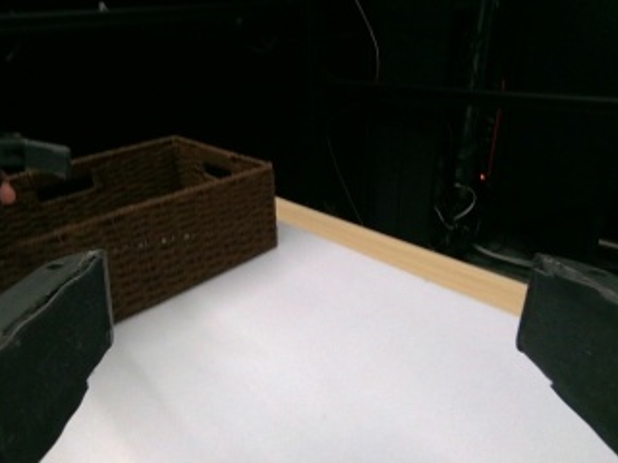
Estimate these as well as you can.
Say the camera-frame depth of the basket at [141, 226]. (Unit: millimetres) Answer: 432 mm.
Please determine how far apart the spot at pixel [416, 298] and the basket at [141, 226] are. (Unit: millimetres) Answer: 305 mm.
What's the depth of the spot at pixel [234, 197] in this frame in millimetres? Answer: 510 mm.
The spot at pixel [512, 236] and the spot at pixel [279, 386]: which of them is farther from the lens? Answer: The spot at pixel [512, 236].
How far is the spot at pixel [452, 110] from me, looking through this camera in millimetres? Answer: 1642 mm.
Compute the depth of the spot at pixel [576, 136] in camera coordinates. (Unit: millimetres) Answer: 1344 mm.
